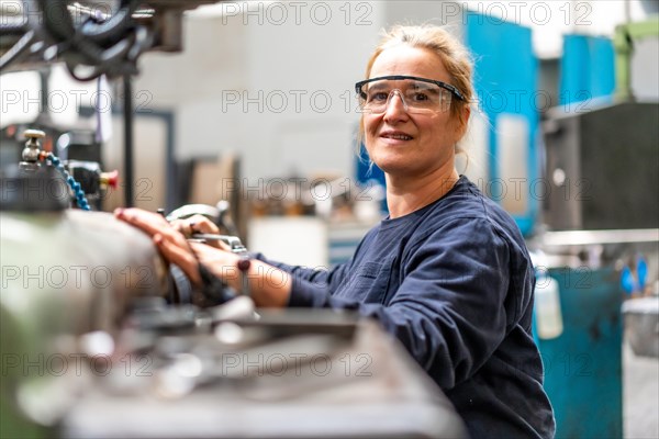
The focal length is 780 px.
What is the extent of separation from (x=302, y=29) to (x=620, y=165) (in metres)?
4.91

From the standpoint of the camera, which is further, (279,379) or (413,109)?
(413,109)

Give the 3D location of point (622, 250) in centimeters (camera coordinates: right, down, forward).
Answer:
(141, 15, 377)

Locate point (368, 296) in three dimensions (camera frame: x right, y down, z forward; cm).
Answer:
(7, 13, 135)

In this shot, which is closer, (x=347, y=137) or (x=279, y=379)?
(x=279, y=379)

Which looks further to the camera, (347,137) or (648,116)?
(347,137)

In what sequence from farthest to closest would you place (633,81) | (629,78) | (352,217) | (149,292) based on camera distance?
(352,217), (633,81), (629,78), (149,292)

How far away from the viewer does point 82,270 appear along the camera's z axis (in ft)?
2.46

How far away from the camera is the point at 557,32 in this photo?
651 cm

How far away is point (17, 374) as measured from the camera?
70 centimetres

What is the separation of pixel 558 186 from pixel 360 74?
3949 millimetres

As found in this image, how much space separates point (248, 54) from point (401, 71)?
6958 mm

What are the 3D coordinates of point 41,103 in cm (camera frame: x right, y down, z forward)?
(-88, -35, 238)

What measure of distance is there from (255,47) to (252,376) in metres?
7.81

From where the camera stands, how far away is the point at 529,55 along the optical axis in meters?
4.97

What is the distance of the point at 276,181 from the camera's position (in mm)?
5527

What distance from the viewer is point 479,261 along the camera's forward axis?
1.20 metres

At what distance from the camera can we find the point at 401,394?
22.1 inches

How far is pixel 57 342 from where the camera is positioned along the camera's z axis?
70 cm

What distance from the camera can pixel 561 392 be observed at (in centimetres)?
243

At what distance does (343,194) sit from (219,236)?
14.8ft

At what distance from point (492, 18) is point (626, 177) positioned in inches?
56.7

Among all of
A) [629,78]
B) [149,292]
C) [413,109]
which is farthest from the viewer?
[629,78]
